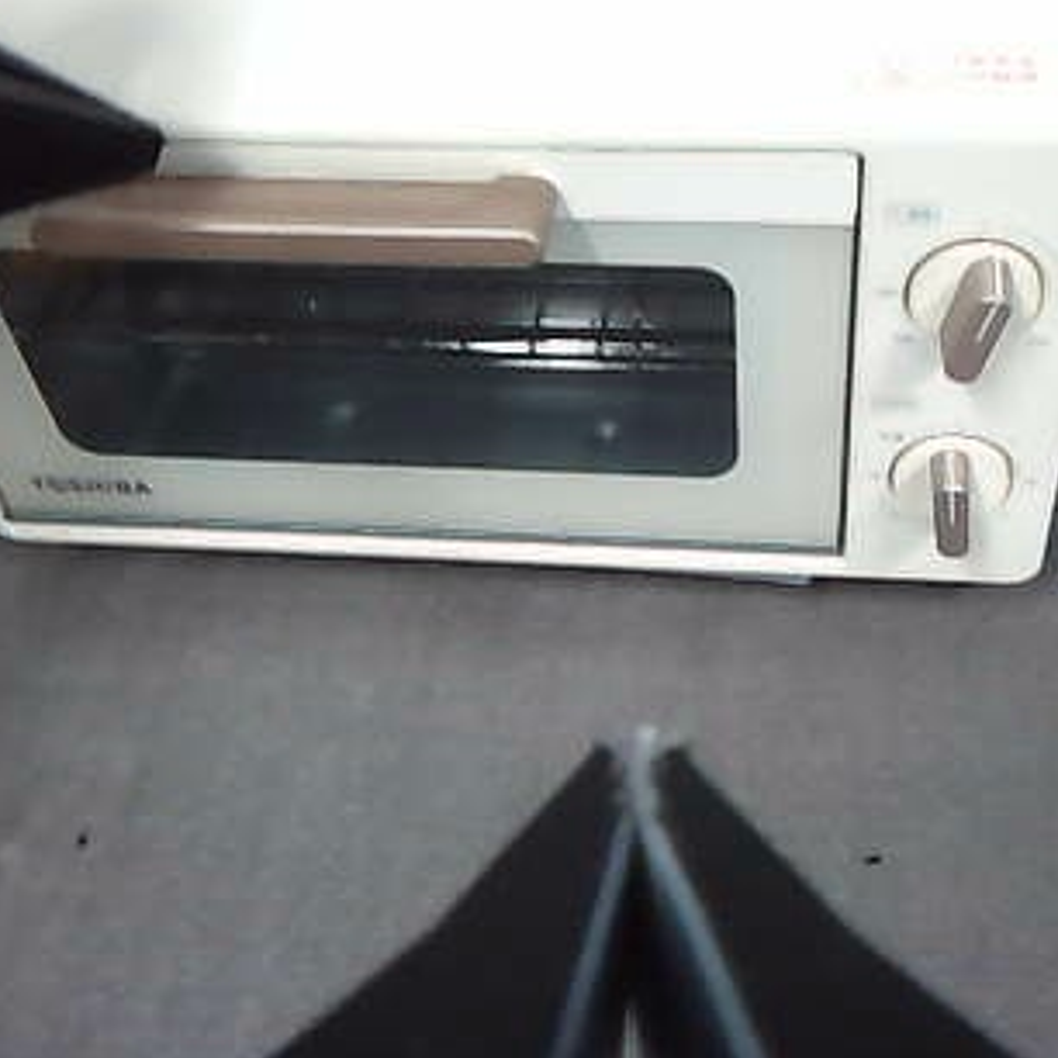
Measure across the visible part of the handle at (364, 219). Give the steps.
Actual size ≈ 13.6 cm
Endpoints: (36, 219), (554, 219)
Apparent size = 554 - 36 = 518 px
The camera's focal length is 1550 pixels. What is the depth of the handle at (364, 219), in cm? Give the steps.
Distance = focal length * actual size / apparent size = 1550 * 13.6 / 518 = 40.7 cm
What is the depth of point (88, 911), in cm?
47.6
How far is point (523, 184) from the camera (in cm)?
40.6
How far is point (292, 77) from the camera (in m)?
0.422
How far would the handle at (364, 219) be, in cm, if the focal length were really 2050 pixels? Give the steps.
Distance = focal length * actual size / apparent size = 2050 * 13.6 / 518 = 53.8 cm
